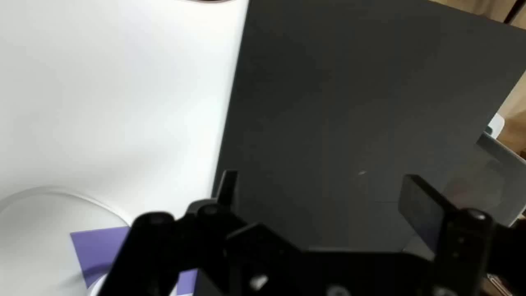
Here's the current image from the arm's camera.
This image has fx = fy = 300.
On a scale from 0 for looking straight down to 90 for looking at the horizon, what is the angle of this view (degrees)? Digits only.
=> 37
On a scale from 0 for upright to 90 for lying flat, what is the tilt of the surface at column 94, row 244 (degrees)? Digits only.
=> 90
